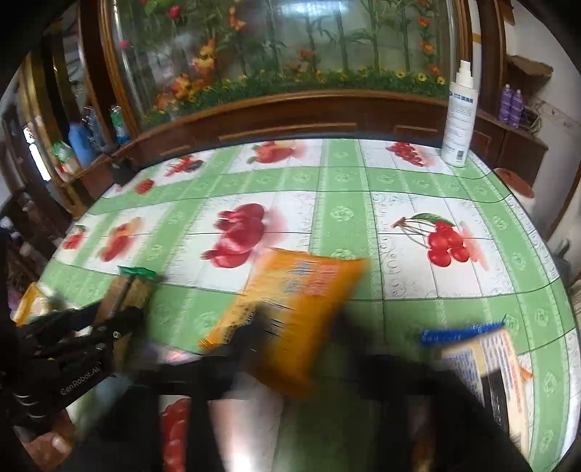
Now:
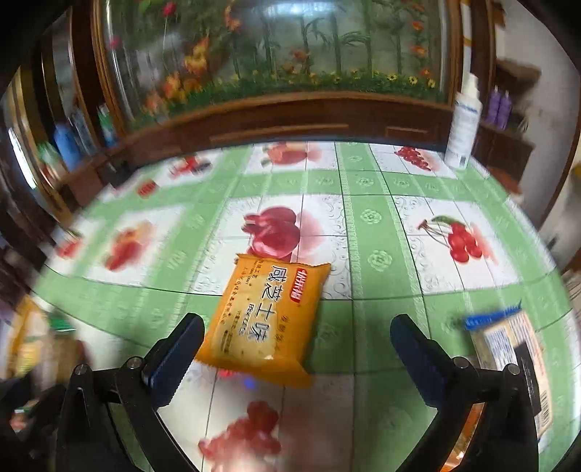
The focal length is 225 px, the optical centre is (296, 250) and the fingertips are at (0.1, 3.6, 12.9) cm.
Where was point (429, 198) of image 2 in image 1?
[414, 195]
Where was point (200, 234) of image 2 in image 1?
[177, 229]
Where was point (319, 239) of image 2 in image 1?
[282, 235]
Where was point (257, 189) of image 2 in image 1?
[236, 187]
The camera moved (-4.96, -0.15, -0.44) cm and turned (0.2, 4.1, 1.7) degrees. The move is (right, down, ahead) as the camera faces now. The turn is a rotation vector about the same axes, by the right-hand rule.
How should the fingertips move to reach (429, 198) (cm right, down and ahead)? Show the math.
In image 1: (414, 195)
Lens distortion: too large to triangulate
Depth ~ 23.9 cm
Right of the camera ~ 16.6 cm
Down from the camera ~ -6.4 cm
Offset = (right, down, depth) - fingertips = (16.6, -6.4, 23.9) - (0.1, 3.6, 12.9) = (16.5, -10.0, 11.0) cm
Would closing now pinch that exact spot? no
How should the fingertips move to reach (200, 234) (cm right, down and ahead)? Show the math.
In image 1: (177, 229)
Lens distortion: too large to triangulate
Depth ~ 23.1 cm
Right of the camera ~ -10.6 cm
Down from the camera ~ -1.8 cm
Offset = (right, down, depth) - fingertips = (-10.6, -1.8, 23.1) - (0.1, 3.6, 12.9) = (-10.7, -5.4, 10.2) cm
Would closing now pinch that exact spot? no
